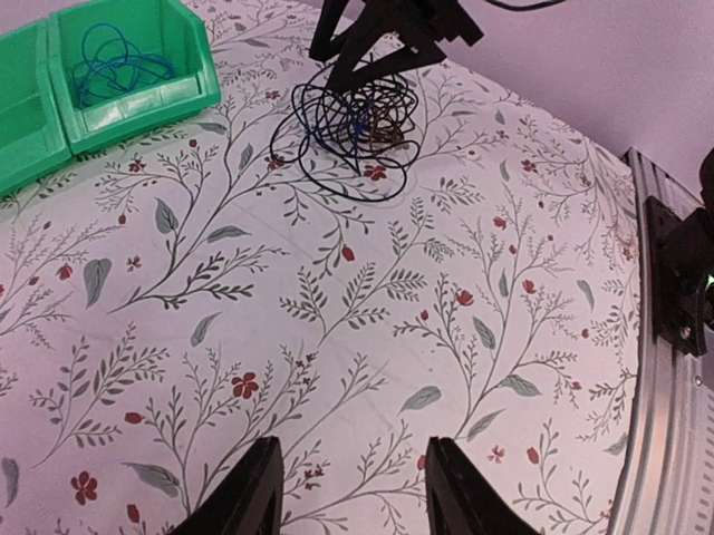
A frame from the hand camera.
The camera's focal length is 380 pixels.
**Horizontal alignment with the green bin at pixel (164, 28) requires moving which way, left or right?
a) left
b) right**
a

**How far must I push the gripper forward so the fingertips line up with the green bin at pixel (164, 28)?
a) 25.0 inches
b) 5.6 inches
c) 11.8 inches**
c

